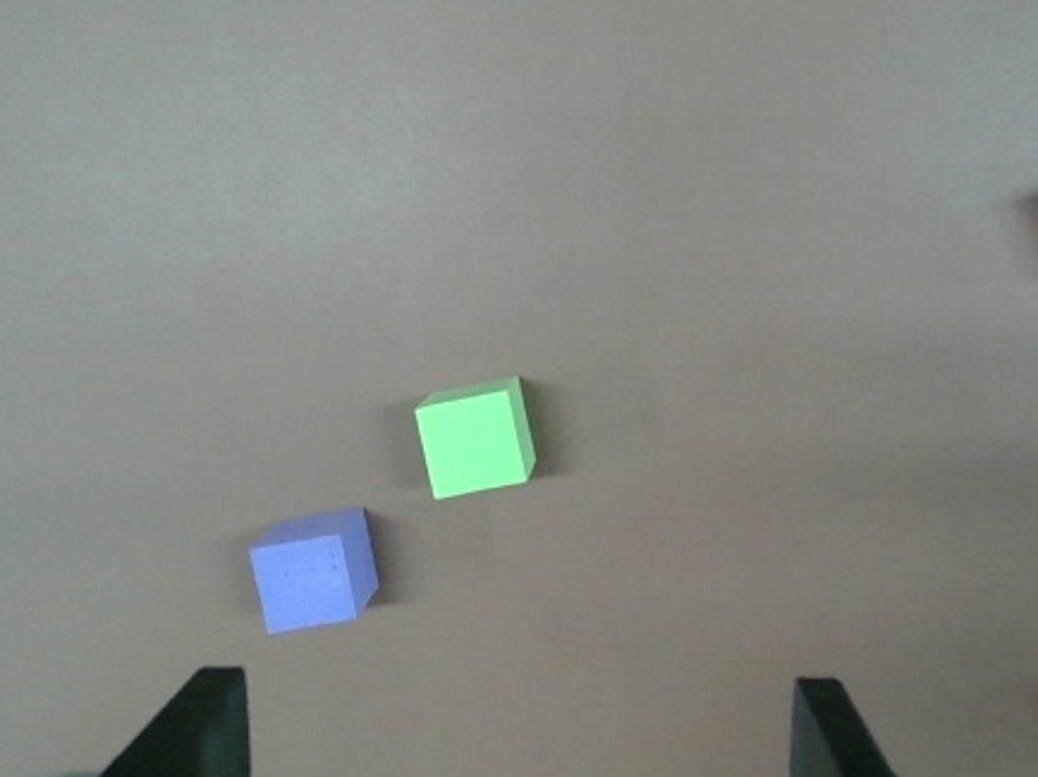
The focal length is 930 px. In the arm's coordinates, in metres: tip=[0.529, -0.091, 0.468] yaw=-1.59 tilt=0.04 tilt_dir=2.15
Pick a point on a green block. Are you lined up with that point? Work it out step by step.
Green block: at (472, 429)
Where the gripper would land: (590, 386)
Error right in the picture ≈ -0.073 m
Error up in the picture ≈ -0.019 m
Picture right, in the arm's axes = (cos(yaw), sin(yaw)) = (cos(-1.59), sin(-1.59)) = (-0.019, -1.000)
Picture up, in the arm's axes = (-sin(yaw), cos(yaw)) = (1.000, -0.019)
Move = error right × picture right + error up × picture up = -0.073 × (-0.019, -1.000) + (-0.019) × (1.000, -0.019) = (-0.018, 0.073) m
Goal = tip + move = (0.529, -0.091) + (-0.018, 0.073) = (0.511, -0.018) m
Distance to move = √((-0.018)² + 0.073²) = 0.075 m
Lined up (within 0.02 m)? 0.075 ≥ 0.02, so no
